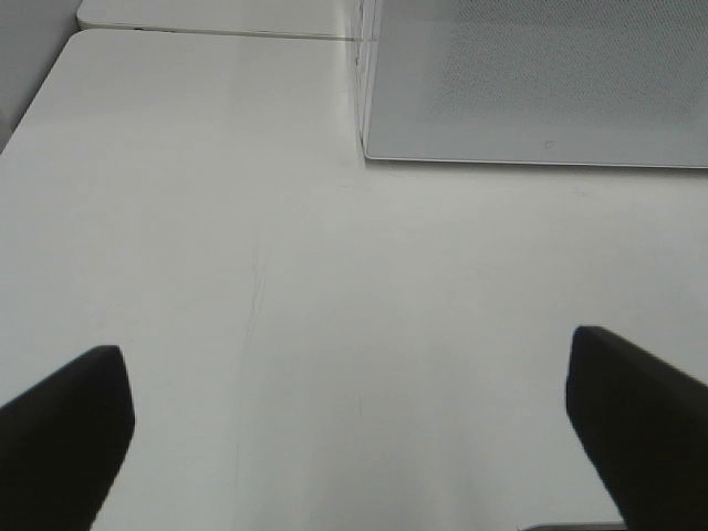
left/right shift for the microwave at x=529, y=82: right by 15.4 centimetres
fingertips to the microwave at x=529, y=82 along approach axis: 37.4 centimetres
